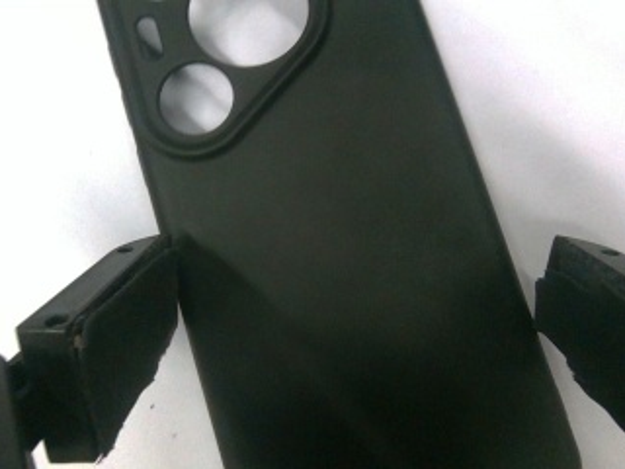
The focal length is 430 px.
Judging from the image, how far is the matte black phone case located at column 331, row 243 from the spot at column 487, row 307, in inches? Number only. 1.3
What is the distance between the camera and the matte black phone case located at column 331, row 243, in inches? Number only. 3.4
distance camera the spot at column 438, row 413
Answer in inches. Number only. 3.4
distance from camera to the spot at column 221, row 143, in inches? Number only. 3.4
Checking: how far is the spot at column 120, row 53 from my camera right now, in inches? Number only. 4.1
